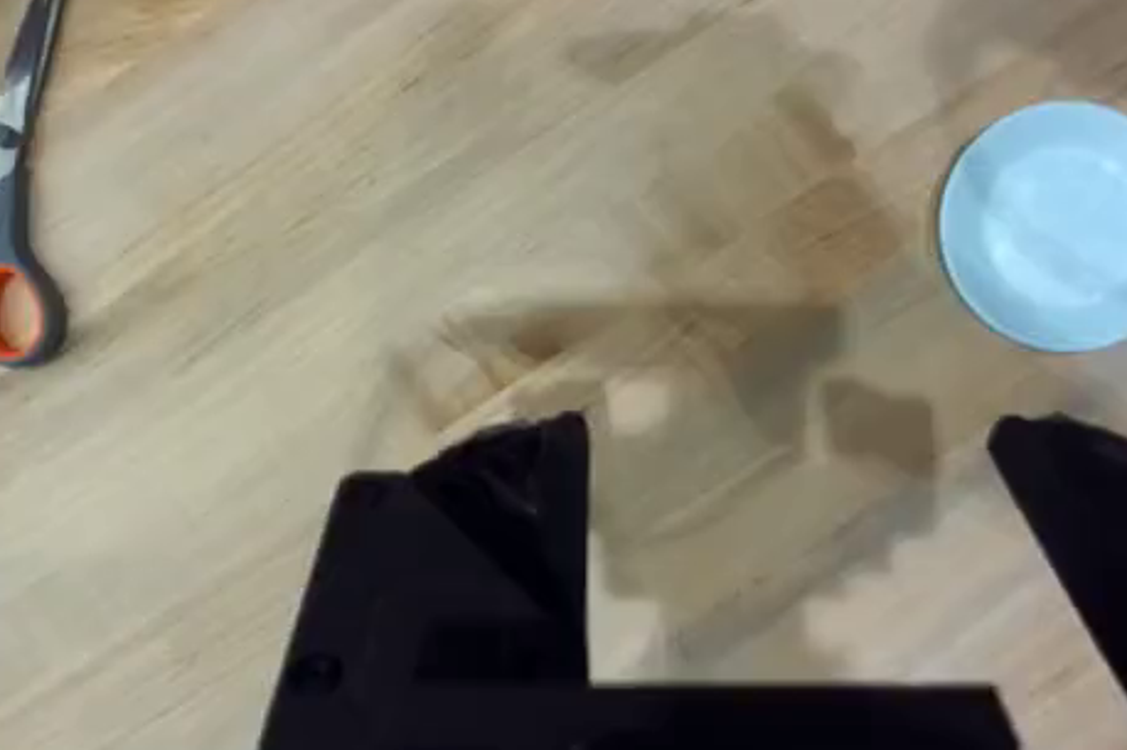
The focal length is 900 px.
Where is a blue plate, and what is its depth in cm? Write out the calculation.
Location: (1069, 229)
Edges: (1066, 102), (1066, 350)
Size in pixels = 350 - 102 = 248 px
Real size ≈ 11.4 cm
Distance = focal length * real size / size in pixels = 900 * 11.4 / 248 = 41.4 cm
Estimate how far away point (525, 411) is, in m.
0.419
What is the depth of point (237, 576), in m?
0.419
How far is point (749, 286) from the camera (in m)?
0.418
